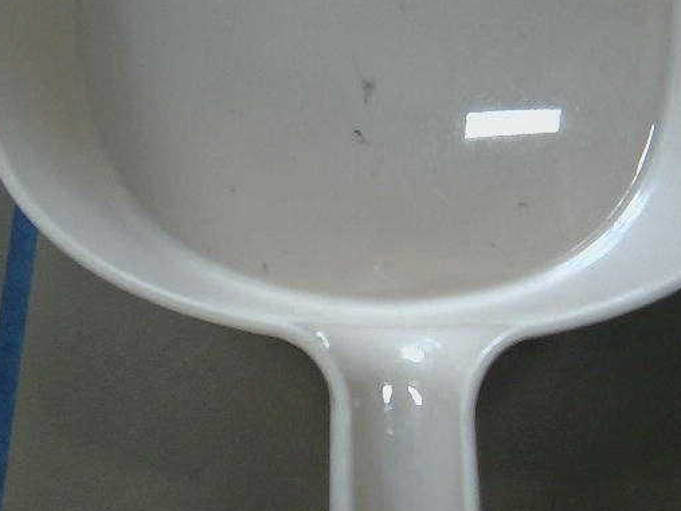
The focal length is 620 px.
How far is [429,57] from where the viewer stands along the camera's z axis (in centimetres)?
21.2

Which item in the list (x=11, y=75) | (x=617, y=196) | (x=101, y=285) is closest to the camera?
(x=11, y=75)

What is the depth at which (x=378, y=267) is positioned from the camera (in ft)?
0.66

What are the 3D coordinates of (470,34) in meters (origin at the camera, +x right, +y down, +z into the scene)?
(0.045, -0.076, 0.214)

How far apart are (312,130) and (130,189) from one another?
0.204ft

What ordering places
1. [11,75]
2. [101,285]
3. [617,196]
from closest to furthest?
1. [11,75]
2. [617,196]
3. [101,285]

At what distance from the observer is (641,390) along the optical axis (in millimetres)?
221

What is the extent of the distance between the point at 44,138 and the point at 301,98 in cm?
8.0

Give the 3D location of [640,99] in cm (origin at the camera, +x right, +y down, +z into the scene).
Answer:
(10.2, -5.3, 21.1)

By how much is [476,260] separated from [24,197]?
132 mm

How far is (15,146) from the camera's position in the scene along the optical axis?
0.551 ft

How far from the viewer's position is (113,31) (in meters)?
0.21

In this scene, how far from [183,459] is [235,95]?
0.416 ft

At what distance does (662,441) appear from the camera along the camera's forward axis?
0.22 metres

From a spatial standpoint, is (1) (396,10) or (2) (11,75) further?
(1) (396,10)

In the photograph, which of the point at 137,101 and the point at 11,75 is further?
the point at 137,101

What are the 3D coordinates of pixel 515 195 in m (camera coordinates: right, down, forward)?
(0.058, -0.020, 0.206)

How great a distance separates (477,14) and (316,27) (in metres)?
0.06

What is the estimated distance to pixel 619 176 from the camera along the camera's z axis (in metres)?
0.21

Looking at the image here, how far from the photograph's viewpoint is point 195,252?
20.2 cm

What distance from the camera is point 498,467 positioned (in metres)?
0.22

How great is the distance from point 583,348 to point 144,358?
0.16 meters

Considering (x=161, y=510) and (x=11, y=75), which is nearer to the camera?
(x=11, y=75)
